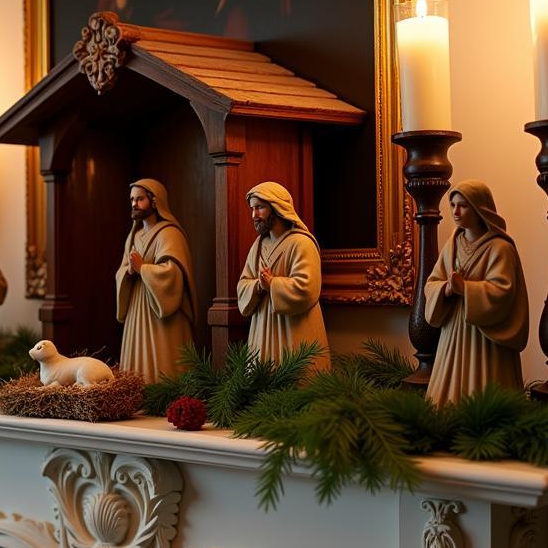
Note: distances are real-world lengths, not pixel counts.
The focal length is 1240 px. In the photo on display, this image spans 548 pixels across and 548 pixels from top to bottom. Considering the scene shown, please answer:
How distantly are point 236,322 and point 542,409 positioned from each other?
0.57 metres

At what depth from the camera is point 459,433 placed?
1.55m

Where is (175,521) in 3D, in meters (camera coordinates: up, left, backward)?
(-0.39, 0.16, -1.96)

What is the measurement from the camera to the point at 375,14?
2.02 meters

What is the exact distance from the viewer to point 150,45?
6.76 ft

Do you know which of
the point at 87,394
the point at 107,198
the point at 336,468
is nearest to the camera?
the point at 336,468

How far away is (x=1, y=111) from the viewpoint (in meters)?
2.76

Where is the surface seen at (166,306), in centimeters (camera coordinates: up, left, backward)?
(-5, 18, -201)

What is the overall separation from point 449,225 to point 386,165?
15cm

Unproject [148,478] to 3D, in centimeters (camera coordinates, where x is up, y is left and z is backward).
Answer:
(-32, 20, -195)

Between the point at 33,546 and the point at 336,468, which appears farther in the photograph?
the point at 33,546

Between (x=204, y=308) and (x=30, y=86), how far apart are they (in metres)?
0.74

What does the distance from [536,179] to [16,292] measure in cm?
137

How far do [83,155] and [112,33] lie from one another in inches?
14.7

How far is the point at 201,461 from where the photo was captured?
1.75 metres

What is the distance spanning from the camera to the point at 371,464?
1494 mm

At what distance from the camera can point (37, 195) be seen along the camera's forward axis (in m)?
2.65

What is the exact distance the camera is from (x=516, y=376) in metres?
1.65

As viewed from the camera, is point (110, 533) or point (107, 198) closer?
point (110, 533)

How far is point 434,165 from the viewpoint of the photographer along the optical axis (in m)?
1.74

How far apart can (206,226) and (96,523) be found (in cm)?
57

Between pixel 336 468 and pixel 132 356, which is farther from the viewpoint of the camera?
pixel 132 356

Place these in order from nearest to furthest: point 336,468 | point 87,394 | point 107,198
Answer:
point 336,468
point 87,394
point 107,198
